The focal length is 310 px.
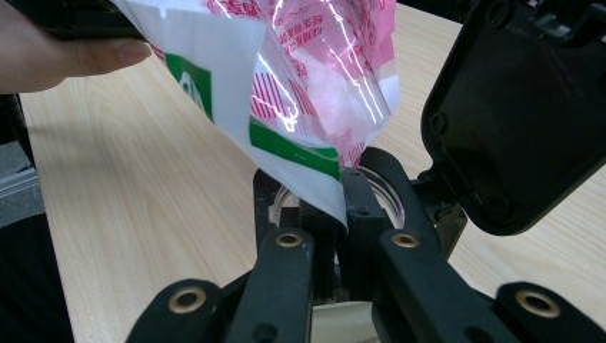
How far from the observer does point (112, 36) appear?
16.3cm

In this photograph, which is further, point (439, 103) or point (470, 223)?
point (470, 223)

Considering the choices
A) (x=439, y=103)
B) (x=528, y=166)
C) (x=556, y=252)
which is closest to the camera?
(x=528, y=166)

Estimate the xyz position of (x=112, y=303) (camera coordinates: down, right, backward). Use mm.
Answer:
(81, -116, -188)

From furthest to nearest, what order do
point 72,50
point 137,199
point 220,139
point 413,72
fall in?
1. point 413,72
2. point 220,139
3. point 137,199
4. point 72,50

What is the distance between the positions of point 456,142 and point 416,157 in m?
0.15

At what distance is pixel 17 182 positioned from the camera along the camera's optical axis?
110.6cm

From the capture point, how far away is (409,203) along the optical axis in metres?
0.13

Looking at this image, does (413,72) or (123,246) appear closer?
(123,246)

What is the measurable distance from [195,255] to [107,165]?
133mm

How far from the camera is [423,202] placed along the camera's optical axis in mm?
138

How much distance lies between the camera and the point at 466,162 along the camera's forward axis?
12.8cm

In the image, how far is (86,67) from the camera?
0.562 feet

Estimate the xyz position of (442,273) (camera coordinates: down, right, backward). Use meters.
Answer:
(0.020, 0.027, -0.061)

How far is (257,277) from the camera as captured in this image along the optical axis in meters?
0.06

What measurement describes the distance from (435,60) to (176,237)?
0.38 m

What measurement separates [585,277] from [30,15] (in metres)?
0.34

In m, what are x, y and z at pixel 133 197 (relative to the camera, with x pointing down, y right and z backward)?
(0.021, -0.135, -0.247)

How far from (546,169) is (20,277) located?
378mm

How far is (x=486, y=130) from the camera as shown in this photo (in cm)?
11.7

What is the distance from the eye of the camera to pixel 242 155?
28.1 cm

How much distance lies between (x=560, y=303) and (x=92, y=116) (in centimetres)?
38.8
